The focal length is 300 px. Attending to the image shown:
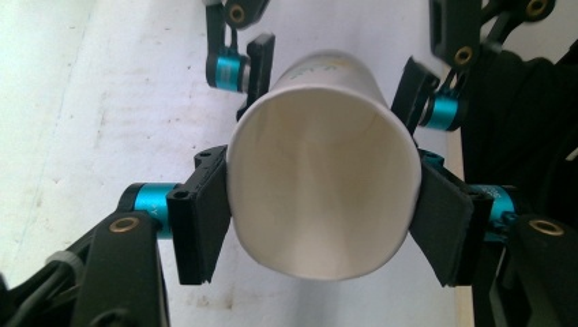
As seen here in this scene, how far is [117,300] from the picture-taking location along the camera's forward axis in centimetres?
5.0

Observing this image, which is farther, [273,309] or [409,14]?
[409,14]

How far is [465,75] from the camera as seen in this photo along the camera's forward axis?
0.346 feet

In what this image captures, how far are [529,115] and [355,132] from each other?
260mm

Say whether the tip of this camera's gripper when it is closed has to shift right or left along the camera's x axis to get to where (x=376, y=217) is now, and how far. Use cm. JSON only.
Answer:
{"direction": "right", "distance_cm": 2.0}

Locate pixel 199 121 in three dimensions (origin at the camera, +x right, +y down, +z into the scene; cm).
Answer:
(-6.8, -3.2, 22.6)

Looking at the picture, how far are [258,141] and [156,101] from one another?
16.0 cm

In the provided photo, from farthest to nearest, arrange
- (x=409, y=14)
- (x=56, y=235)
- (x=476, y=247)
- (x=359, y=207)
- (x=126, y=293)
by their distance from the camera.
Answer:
1. (x=409, y=14)
2. (x=56, y=235)
3. (x=359, y=207)
4. (x=476, y=247)
5. (x=126, y=293)

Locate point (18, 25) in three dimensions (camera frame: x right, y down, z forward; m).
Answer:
(-0.244, -0.125, 0.266)

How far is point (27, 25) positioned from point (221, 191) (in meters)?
0.31

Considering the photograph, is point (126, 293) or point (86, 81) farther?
point (86, 81)

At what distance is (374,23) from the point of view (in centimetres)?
23.8

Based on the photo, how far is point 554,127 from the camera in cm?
28.9

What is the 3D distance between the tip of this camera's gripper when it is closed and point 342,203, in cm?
1.6

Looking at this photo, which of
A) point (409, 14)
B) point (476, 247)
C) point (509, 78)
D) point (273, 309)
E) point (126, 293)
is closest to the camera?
point (126, 293)

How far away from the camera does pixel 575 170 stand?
0.895ft

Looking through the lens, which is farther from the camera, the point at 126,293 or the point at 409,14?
the point at 409,14

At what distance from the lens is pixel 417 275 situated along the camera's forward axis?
18.6cm

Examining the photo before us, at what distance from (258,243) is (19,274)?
0.705ft

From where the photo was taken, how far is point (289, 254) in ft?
0.33

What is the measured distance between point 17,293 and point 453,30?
0.442 ft

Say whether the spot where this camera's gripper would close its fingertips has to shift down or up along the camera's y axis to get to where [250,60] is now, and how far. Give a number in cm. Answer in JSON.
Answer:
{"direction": "up", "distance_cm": 4.7}

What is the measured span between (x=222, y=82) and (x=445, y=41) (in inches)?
3.17

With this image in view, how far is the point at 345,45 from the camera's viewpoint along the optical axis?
23.4 centimetres

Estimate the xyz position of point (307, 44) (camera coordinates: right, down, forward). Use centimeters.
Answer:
(1.5, -9.6, 23.8)

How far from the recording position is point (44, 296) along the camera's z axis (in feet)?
0.20

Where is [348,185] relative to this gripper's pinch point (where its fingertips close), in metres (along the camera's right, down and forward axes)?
(0.015, 0.002, 0.011)
